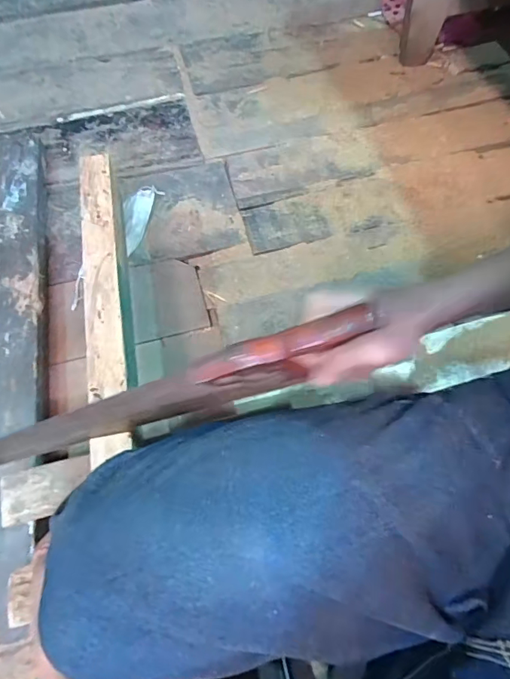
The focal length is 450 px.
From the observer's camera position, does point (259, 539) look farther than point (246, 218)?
No

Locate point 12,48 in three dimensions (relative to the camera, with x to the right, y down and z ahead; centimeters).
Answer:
(-55.1, -66.1, 88.8)

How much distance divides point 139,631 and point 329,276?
583mm

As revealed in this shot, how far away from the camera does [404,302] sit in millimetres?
330

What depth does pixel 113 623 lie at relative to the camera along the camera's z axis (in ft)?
0.967

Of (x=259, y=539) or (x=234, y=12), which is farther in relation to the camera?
(x=234, y=12)

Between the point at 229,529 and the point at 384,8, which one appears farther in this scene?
the point at 384,8

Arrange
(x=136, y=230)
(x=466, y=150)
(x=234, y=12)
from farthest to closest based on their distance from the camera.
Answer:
(x=234, y=12) → (x=466, y=150) → (x=136, y=230)

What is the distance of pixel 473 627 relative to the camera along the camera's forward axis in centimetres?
34.4

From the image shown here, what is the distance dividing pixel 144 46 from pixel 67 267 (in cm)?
58.2

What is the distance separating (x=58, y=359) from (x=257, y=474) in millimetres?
466

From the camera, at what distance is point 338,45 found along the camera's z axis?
0.949m

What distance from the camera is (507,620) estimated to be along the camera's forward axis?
1.046ft

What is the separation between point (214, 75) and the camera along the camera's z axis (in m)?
0.908

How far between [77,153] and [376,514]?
0.798 meters

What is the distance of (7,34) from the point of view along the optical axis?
35.68 inches

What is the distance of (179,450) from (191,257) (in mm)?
473

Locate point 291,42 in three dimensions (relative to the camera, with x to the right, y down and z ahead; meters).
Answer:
(0.085, -0.692, 0.951)

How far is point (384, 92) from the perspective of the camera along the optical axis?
0.893m

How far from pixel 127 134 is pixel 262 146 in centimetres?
27.1

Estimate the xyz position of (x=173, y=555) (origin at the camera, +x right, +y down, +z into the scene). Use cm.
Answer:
(-5.3, 13.3, 30.3)

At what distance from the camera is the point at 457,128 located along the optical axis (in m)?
0.871

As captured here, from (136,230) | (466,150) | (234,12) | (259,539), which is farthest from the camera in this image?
(234,12)
